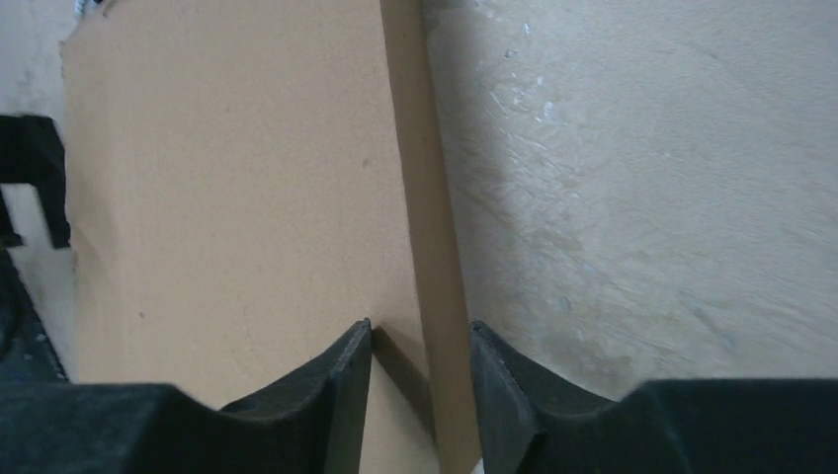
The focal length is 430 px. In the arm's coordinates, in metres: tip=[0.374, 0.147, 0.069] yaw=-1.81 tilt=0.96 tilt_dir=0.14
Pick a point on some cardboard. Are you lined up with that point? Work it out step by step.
Cardboard: at (260, 211)
Spot straight below the gripper: (421, 318)
Gap right in the picture ≈ -0.078 m
Gap up in the picture ≈ 0.041 m
Picture right, in the arm's axes = (cos(yaw), sin(yaw)) = (cos(-1.81), sin(-1.81)) = (-0.237, -0.972)
Picture up, in the arm's axes = (-sin(yaw), cos(yaw)) = (0.972, -0.237)
Move = gap right × picture right + gap up × picture up = -0.078 × (-0.237, -0.972) + 0.041 × (0.972, -0.237) = (0.058, 0.066) m
Goal = tip + move = (0.374, 0.147) + (0.058, 0.066) = (0.432, 0.213) m
Distance to move = √(0.058² + 0.066²) = 0.088 m
Lined up (within 0.02 m)? 0.088 ≥ 0.02, so no
